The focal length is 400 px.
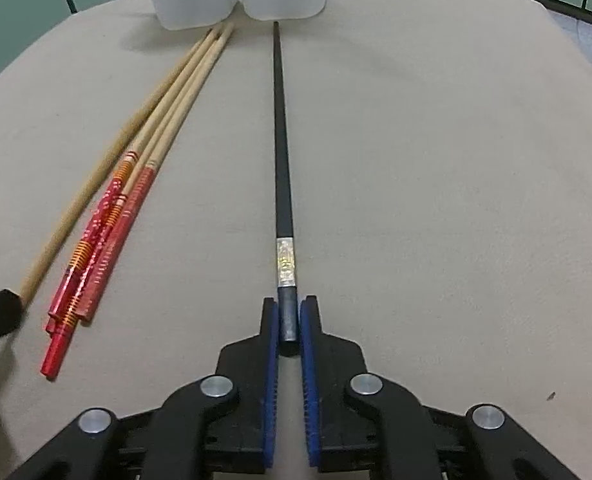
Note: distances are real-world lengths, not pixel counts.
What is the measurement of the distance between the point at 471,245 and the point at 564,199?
5.4 cm

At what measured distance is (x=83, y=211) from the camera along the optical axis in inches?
6.74

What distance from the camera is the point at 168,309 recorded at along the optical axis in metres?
0.136

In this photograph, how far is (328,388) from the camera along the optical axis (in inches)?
3.25

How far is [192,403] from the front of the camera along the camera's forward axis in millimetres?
74

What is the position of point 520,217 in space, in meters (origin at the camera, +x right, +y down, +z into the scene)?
(0.090, -0.008, 0.140)

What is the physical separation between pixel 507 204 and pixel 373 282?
0.220ft

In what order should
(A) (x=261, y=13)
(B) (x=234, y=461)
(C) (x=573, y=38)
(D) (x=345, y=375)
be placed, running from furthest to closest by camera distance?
1. (C) (x=573, y=38)
2. (A) (x=261, y=13)
3. (D) (x=345, y=375)
4. (B) (x=234, y=461)

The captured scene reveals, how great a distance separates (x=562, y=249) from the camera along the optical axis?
12.8cm

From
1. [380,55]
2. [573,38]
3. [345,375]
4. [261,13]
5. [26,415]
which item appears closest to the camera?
[345,375]

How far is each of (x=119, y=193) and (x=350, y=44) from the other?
171mm

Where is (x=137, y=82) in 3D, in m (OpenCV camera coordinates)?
(-0.108, -0.106, 0.239)

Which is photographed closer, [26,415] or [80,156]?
[26,415]

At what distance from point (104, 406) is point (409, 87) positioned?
0.205 meters

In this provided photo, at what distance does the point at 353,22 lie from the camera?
253mm

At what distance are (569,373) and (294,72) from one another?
20.6 cm

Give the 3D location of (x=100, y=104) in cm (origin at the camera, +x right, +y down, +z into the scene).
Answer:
(-13.1, -8.9, 23.0)

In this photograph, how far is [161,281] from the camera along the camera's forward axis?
0.144 m

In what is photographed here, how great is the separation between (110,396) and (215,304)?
51 mm

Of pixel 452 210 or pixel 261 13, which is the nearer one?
pixel 452 210

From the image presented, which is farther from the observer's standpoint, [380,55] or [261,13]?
[261,13]

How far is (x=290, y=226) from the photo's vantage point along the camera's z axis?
0.487 feet

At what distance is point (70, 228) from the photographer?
0.166 m
